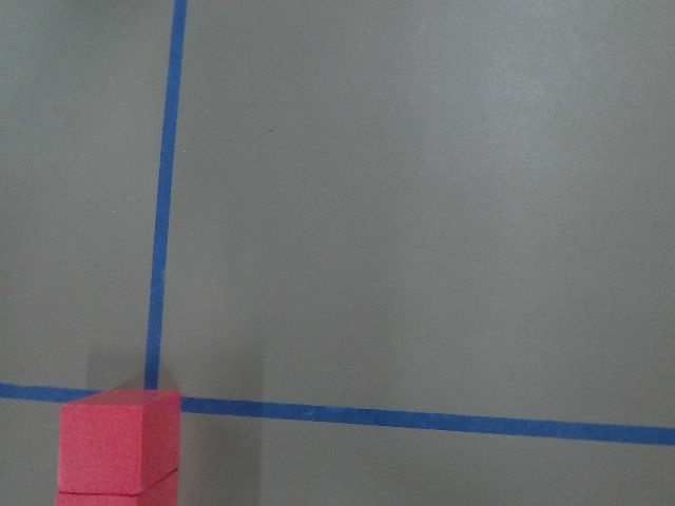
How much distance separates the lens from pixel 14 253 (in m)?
0.354

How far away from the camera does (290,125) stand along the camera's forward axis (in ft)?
1.101

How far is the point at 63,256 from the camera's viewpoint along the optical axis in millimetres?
348

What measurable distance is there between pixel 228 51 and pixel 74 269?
0.191 metres

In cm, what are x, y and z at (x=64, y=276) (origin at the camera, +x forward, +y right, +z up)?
(34.7, -19.5, -1.8)

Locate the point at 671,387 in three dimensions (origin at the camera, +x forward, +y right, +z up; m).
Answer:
(0.284, 0.195, -0.080)

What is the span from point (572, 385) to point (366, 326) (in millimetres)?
128

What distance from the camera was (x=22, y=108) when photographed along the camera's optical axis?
36.7 cm

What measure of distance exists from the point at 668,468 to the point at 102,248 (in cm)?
38.5

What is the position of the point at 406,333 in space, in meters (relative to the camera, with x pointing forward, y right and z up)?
(0.309, 0.044, -0.052)

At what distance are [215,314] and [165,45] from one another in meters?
0.201

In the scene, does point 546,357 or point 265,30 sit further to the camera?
point 265,30

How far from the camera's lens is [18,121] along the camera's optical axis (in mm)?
367

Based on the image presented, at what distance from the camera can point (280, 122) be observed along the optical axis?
337 millimetres

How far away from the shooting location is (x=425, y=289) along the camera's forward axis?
1.018ft

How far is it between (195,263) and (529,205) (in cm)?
22.4

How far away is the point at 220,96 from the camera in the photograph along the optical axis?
34.6 cm

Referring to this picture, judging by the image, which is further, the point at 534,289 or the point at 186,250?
the point at 186,250

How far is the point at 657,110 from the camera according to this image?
30.3 cm

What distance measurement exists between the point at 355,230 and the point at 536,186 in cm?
11.8
